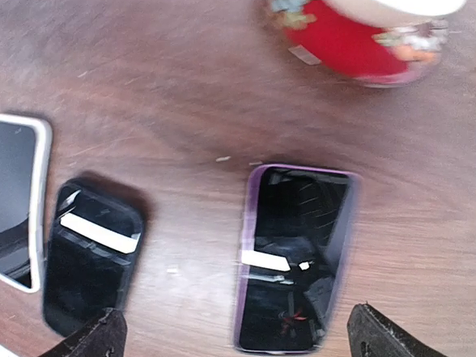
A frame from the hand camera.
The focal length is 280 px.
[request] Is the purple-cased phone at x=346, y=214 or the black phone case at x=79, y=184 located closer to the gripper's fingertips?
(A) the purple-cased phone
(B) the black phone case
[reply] A
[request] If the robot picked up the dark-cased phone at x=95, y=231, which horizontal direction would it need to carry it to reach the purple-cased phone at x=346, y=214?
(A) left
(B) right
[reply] B
